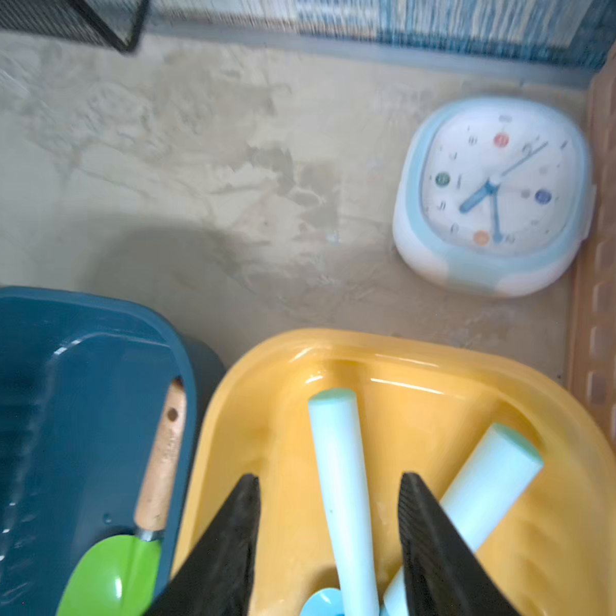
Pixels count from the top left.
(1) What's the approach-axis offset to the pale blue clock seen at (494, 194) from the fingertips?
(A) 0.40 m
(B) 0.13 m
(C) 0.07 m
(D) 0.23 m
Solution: (B) 0.13 m
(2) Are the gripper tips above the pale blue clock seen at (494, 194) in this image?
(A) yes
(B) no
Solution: (B) no
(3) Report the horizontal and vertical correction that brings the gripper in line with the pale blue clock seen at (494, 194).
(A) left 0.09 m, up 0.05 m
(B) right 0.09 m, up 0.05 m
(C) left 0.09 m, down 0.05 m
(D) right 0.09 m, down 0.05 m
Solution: (B) right 0.09 m, up 0.05 m
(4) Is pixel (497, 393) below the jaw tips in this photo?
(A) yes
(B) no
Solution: (B) no
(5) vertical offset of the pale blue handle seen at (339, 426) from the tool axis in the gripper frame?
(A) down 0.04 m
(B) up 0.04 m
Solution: (A) down 0.04 m
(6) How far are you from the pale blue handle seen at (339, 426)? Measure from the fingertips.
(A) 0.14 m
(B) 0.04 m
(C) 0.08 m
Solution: (C) 0.08 m
